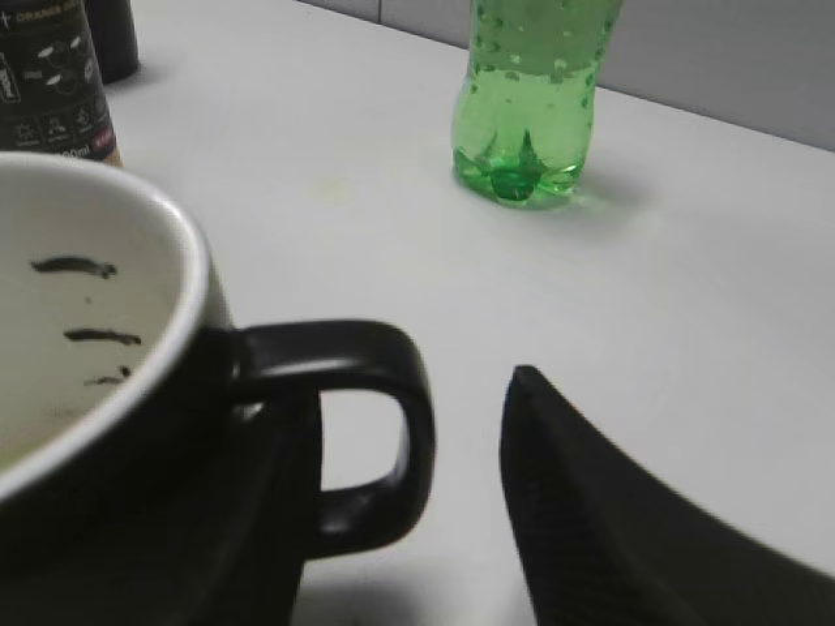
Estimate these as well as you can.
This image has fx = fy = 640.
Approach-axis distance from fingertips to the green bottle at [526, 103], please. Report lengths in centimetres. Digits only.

15.8

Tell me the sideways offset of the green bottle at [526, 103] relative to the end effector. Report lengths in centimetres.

right: 4.7

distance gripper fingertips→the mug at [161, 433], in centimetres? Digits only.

5.3

